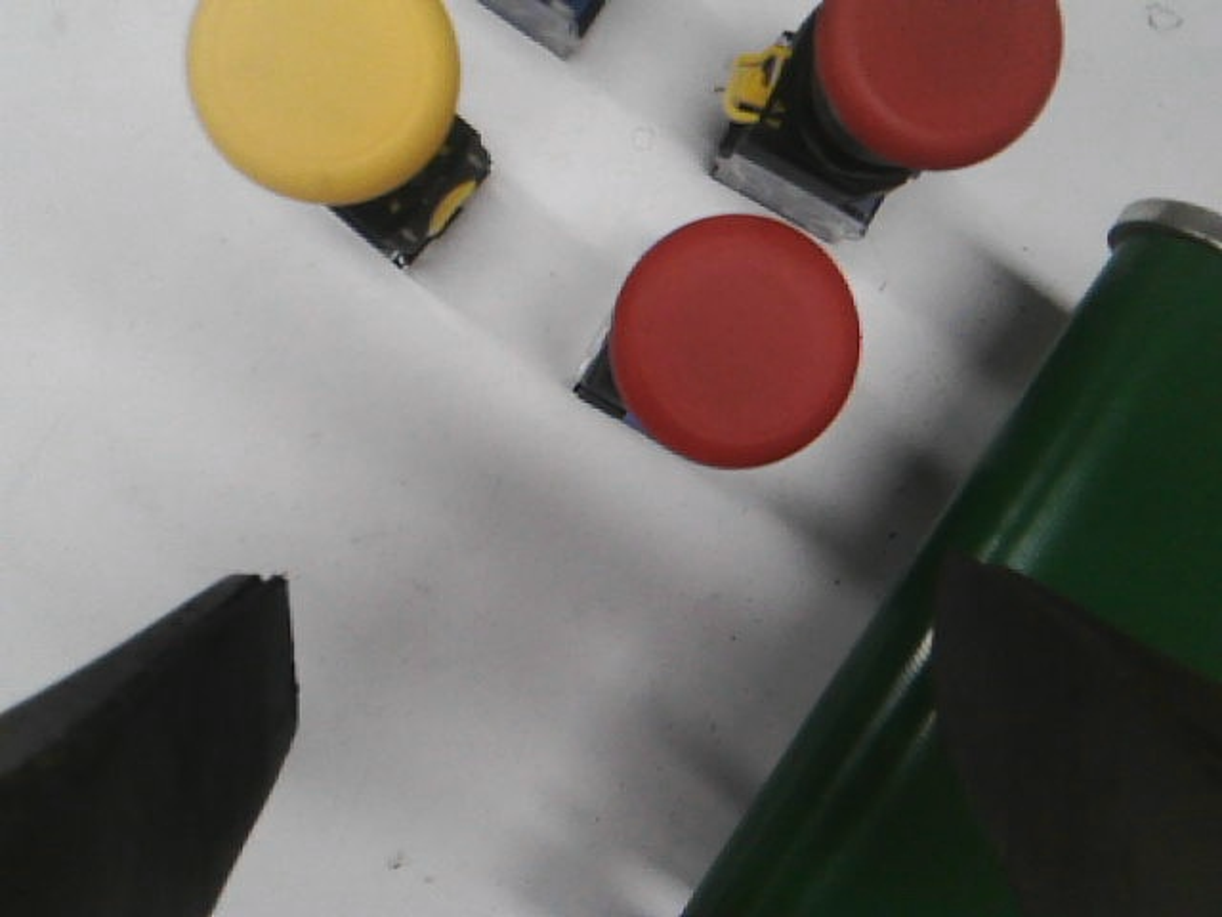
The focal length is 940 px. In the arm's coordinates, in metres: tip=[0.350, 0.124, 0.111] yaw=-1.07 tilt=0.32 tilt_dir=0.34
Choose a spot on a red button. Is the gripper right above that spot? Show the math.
Red button: pixel (736, 333)
Where the gripper would land: (577, 546)
Error right in the image ~ 0.019 m
Error up in the image ~ 0.045 m
Image right, in the arm's axes = (cos(yaw), sin(yaw)) = (cos(-1.07), sin(-1.07)) = (0.480, -0.877)
Image up, in the arm's axes = (-sin(yaw), cos(yaw)) = (0.877, 0.480)
Move = error right * image right + error up * image up = 0.019 * (0.480, -0.877) + 0.045 * (0.877, 0.480) = (0.049, 0.005) m
Goal = tip + move = (0.350, 0.124) + (0.049, 0.005) = (0.399, 0.129) m
Length of the move = sqrt(0.049**2 + 0.005**2) = 0.049 m
Lined up (within 0.02 m)? 0.049 >= 0.02, so no
